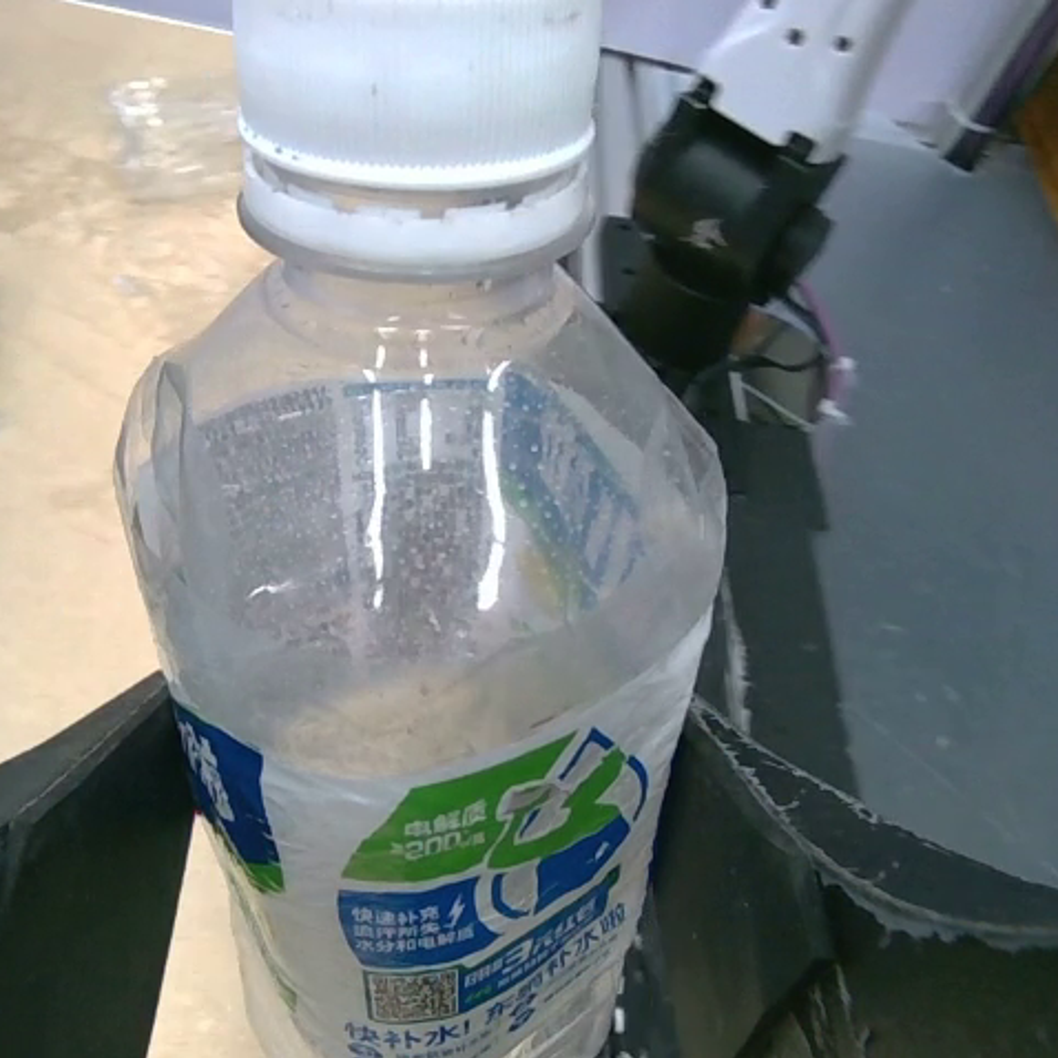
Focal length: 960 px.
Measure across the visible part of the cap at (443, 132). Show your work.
Actual span ≈ 2.9 cm
Endpoints: (242, 132), (592, 132)
Span in pixels = 592 - 242 = 350 px
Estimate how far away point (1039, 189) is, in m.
0.716
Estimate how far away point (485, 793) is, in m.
0.090
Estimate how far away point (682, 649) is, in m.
0.102
